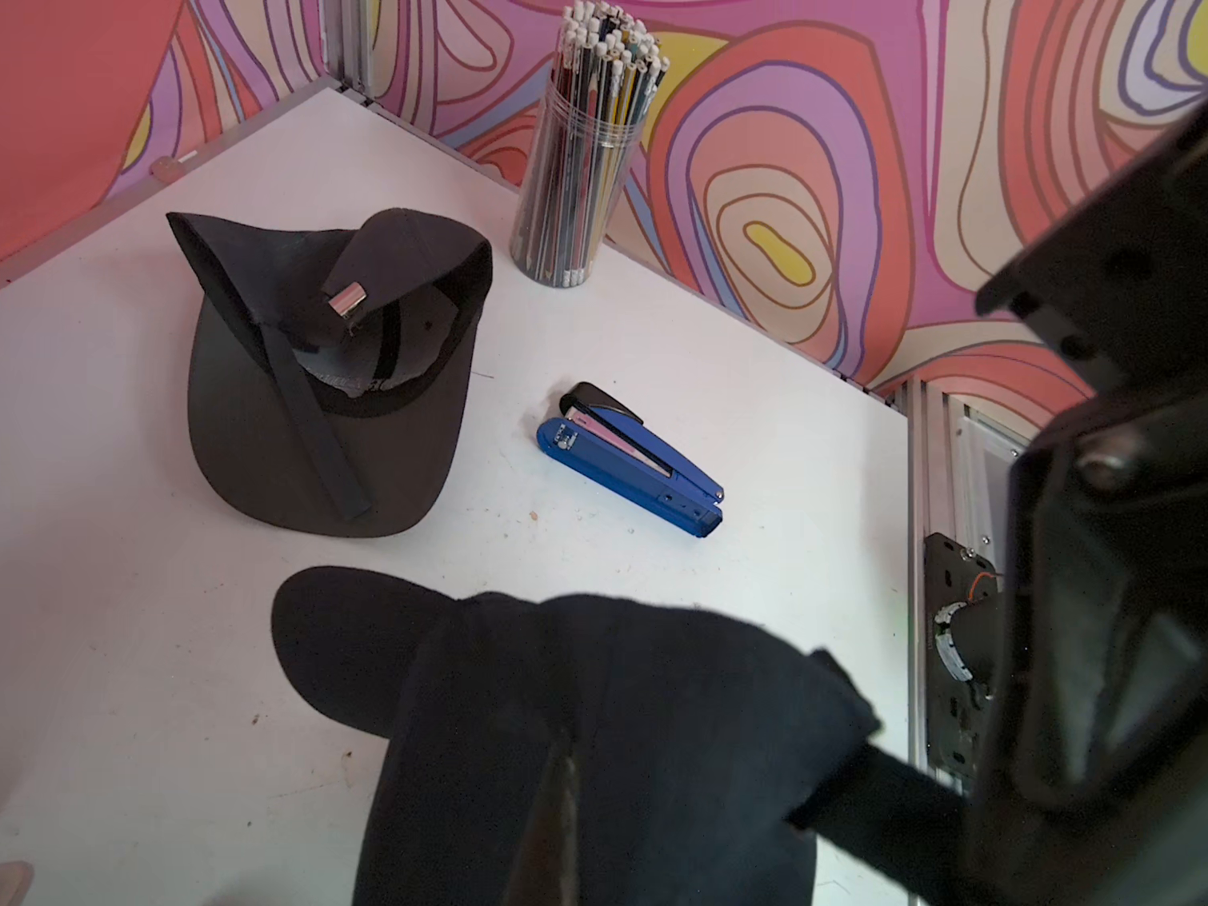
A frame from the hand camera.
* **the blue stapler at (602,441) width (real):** 51 millimetres
